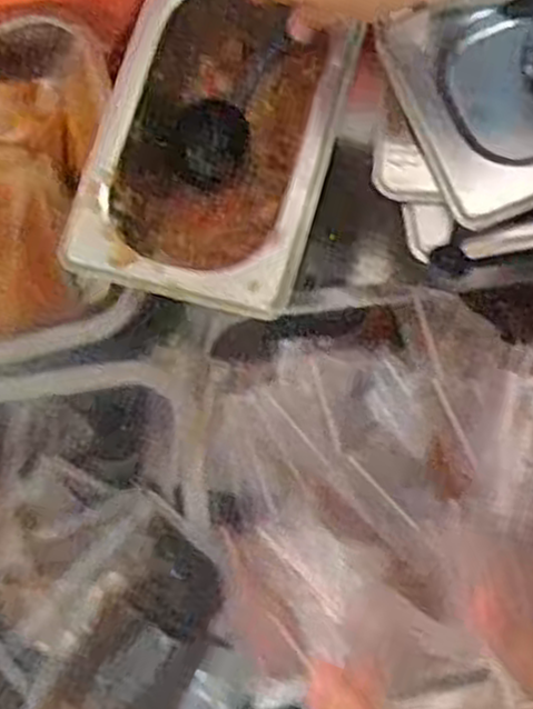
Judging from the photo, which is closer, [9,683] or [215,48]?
[9,683]

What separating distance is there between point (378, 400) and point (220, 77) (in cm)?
19.5

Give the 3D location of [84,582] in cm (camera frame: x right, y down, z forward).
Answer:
(-8.2, 10.5, 42.5)

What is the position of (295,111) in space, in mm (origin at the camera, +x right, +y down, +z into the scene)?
(17, -134, 495)

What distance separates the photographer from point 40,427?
18.74 inches

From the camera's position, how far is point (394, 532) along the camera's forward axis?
0.428m

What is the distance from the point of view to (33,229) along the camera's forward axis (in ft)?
1.645

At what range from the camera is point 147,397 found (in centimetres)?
47.6

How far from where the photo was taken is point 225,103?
48.6 centimetres

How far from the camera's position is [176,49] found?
1.590ft

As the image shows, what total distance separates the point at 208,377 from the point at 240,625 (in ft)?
0.409

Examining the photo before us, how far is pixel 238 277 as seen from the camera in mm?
419

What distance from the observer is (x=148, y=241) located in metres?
0.440

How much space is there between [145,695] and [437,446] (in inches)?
6.99

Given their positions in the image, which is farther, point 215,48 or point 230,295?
point 215,48

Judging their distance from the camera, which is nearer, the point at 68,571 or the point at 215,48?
the point at 68,571

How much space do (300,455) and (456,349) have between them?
0.316 feet

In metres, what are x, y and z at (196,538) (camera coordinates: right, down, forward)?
(-0.032, 0.088, 0.435)

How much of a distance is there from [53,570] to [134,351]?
4.63 inches

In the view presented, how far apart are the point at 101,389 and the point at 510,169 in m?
0.234

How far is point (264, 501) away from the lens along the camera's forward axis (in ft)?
1.473
